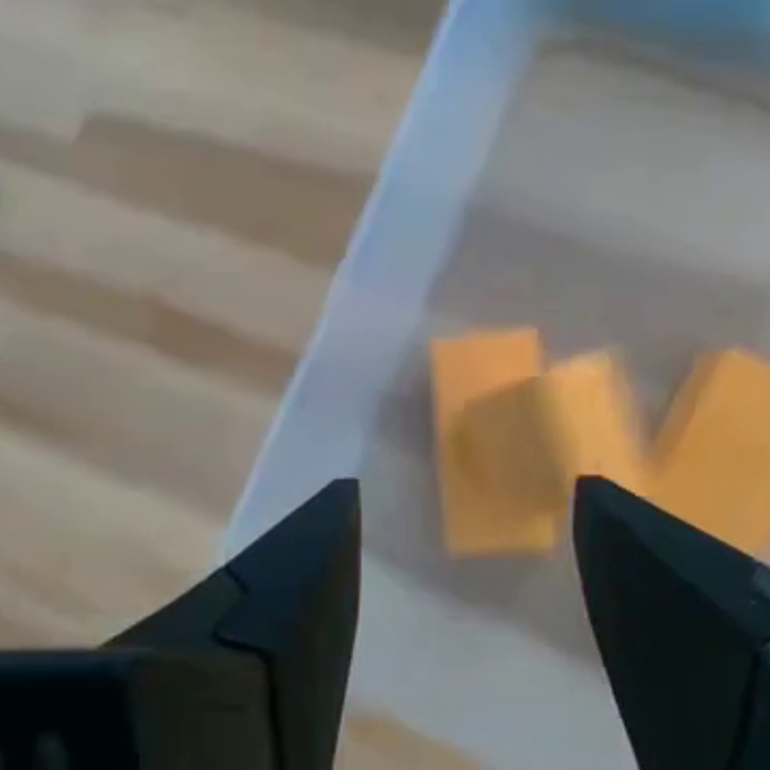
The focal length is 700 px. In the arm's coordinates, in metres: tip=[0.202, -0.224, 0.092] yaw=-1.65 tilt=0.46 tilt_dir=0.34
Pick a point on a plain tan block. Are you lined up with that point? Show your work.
Plain tan block: pixel (497, 522)
Spot straight below the gripper: (505, 473)
Offset right in the picture ~ -0.003 m
Offset up in the picture ~ -0.014 m
Picture right, in the arm's axes = (cos(yaw), sin(yaw)) = (cos(-1.65), sin(-1.65)) = (-0.079, -0.997)
Picture up, in the arm's axes = (-sin(yaw), cos(yaw)) = (0.997, -0.079)
Move = offset right * picture right + offset up * picture up = -0.003 * (-0.079, -0.997) + (-0.014) * (0.997, -0.079) = (-0.014, 0.004) m
New position = tip + move = (0.202, -0.224) + (-0.014, 0.004) = (0.188, -0.220) m
Length of the move = sqrt((-0.014)**2 + 0.004**2) = 0.015 m
Lined up (within 0.02 m)? 0.015 < 0.02, so yes
